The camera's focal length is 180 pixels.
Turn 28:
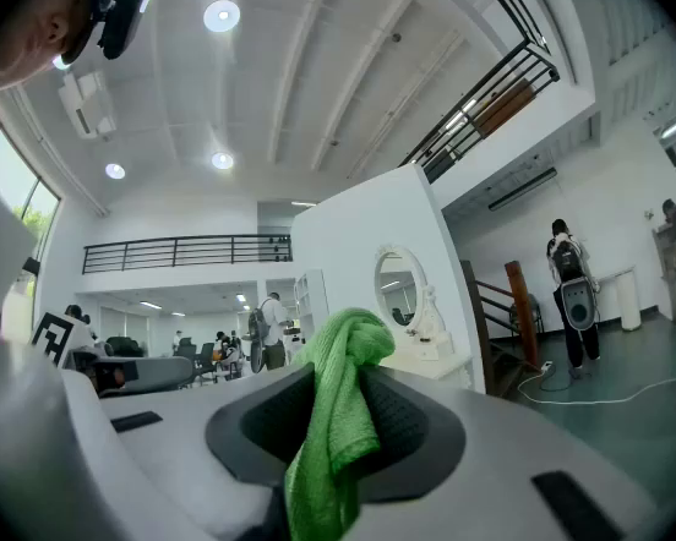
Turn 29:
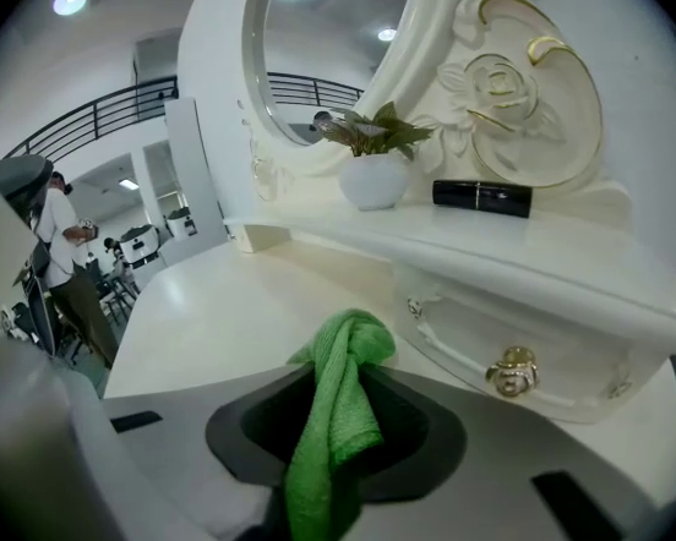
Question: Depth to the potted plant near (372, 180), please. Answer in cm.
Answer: I'd estimate 13 cm.

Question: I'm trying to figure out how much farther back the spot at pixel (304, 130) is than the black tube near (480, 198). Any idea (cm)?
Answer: Around 21 cm, I think.

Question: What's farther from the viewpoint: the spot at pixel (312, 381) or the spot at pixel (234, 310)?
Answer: It would be the spot at pixel (234, 310).

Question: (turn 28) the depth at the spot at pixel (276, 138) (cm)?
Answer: 450 cm or so.

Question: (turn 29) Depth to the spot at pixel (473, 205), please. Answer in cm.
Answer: Maybe 11 cm.

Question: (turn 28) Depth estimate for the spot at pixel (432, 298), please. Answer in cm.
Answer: The camera is 107 cm from the spot at pixel (432, 298).

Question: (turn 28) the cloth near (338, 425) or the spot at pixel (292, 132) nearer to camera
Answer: It's the cloth near (338, 425).

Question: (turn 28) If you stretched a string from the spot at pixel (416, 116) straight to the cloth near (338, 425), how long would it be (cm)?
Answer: Roughly 645 cm.

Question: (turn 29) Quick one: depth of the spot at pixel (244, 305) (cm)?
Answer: Roughly 23 cm.

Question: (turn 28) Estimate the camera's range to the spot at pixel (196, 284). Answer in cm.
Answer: Roughly 378 cm from the viewpoint.

